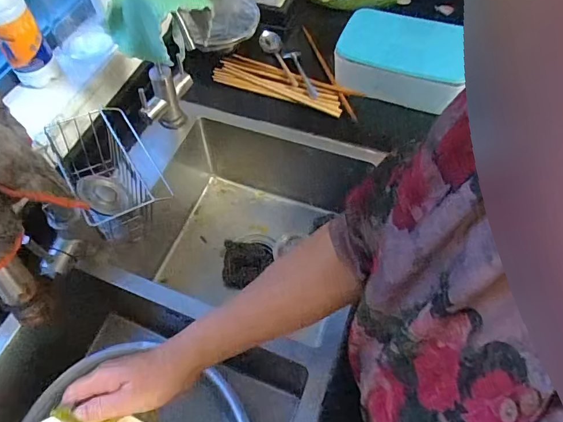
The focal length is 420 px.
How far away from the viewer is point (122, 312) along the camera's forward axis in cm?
74.9

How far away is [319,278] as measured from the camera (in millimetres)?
458

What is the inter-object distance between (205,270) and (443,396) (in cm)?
56.0

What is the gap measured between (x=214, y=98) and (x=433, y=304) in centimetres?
57.9

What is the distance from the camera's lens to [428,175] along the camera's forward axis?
29.2cm

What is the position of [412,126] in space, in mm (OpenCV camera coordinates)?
(224, -147, 747)

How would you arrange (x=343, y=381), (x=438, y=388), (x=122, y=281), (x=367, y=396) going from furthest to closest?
(x=122, y=281) > (x=343, y=381) > (x=367, y=396) > (x=438, y=388)

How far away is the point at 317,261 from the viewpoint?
462 mm

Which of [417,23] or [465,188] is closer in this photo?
[465,188]

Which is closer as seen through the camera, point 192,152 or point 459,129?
point 459,129

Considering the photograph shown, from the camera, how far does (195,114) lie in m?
0.735

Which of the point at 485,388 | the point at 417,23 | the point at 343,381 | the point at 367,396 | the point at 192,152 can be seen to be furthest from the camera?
the point at 192,152

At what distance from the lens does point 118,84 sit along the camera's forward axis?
0.685 metres

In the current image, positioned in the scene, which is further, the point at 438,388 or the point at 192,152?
the point at 192,152

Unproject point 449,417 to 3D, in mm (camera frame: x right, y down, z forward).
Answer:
(101, 125, 281)

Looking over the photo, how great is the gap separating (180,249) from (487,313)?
61.6 centimetres

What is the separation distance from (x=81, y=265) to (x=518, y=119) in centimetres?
57.4

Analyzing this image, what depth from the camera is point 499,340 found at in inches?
9.91

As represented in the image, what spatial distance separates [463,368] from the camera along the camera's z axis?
10.79 inches

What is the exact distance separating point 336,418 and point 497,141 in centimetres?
42.8

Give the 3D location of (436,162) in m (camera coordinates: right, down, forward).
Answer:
(0.100, -0.032, 0.284)

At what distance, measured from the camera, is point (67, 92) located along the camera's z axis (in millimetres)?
681

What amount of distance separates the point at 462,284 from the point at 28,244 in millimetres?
484
